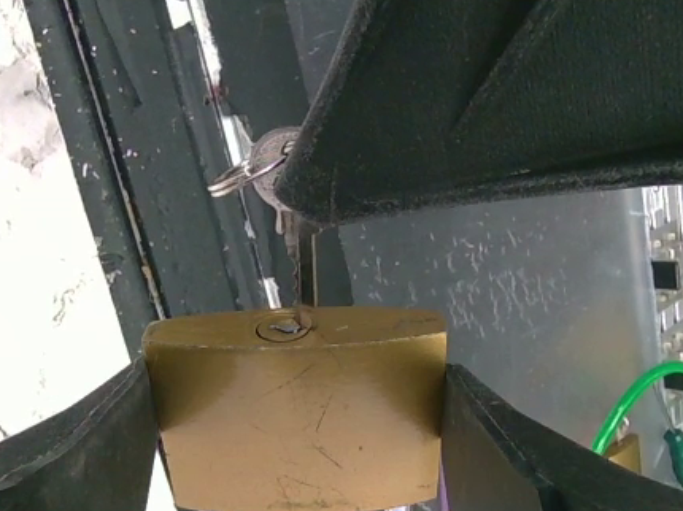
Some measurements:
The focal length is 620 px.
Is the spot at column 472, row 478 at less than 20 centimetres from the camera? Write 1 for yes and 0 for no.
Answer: 1
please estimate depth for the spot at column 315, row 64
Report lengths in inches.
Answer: Roughly 15.7 inches.
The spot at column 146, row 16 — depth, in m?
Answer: Roughly 0.337 metres.
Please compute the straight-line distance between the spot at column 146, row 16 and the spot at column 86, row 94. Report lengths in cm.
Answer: Roughly 5.4 centimetres.
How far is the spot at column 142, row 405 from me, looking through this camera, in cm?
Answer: Roughly 12.3 centimetres.
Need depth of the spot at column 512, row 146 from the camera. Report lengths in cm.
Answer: Roughly 9.6 centimetres.
